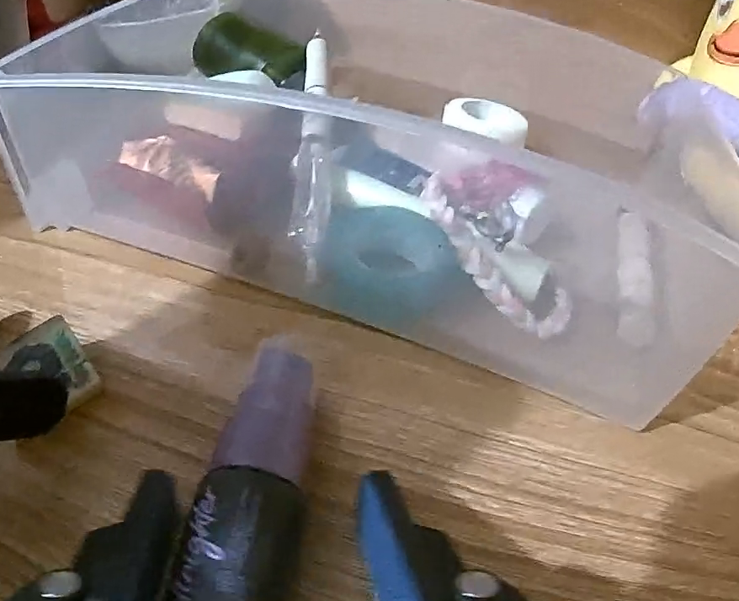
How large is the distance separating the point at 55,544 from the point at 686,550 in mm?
179

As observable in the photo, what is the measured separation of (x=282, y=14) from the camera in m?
0.251

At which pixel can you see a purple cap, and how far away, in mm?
[268,417], 118 mm

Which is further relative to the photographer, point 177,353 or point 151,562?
point 177,353

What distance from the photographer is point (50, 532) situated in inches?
4.20

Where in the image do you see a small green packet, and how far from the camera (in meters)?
(49, 359), 0.131 meters

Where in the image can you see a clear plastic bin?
(692,338)

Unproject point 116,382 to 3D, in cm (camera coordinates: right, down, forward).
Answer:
(-7.7, 2.4, 14.3)

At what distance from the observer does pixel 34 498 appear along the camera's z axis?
11.3 centimetres

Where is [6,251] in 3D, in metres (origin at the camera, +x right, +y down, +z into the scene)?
(-0.154, -0.026, 0.184)

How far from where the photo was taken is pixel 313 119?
0.118 m

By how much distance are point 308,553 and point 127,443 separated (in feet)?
0.196

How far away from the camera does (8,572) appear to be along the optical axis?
0.096m

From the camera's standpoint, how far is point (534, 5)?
29.7 centimetres

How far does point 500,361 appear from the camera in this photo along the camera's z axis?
0.155 meters

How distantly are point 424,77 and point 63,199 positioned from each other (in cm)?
18.5

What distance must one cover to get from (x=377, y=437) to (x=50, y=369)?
97 millimetres

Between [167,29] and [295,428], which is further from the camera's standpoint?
[167,29]

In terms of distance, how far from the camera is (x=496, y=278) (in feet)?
0.439
